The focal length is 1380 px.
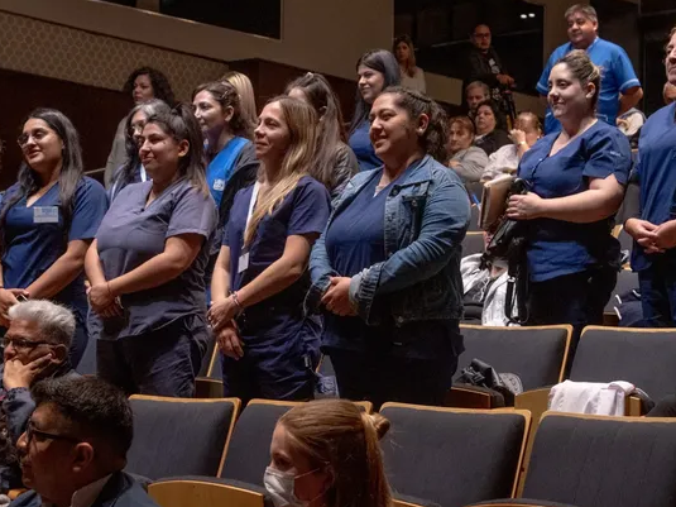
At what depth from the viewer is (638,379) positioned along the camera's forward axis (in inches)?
135

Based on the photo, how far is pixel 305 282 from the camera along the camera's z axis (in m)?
3.54

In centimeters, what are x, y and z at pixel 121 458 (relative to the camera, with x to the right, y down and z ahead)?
(-36, 34, 231)

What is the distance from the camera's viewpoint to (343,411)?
2060mm

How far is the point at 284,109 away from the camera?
12.1ft

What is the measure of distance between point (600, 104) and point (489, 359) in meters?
2.33

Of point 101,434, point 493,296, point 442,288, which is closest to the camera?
point 101,434

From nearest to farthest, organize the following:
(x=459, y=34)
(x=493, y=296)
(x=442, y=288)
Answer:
(x=442, y=288)
(x=493, y=296)
(x=459, y=34)

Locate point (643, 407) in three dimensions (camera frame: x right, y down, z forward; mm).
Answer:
(713, 359, 3218)

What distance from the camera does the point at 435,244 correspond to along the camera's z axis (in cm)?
312

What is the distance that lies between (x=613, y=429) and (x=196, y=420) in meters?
1.01

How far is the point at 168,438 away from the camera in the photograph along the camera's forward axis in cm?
325

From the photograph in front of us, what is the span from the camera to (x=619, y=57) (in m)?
5.89

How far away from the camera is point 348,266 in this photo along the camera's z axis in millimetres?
3315

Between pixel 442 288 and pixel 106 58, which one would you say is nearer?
pixel 442 288

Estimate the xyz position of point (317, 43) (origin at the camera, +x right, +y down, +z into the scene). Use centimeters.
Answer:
(-13, -136, 899)

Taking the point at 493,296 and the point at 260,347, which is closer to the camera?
the point at 260,347

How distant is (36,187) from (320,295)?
1.30 m

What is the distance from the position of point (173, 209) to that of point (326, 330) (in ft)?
2.27

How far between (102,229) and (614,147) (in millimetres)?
1421

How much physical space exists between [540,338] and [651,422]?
106cm

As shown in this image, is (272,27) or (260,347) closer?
(260,347)

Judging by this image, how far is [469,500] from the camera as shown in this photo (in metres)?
2.79
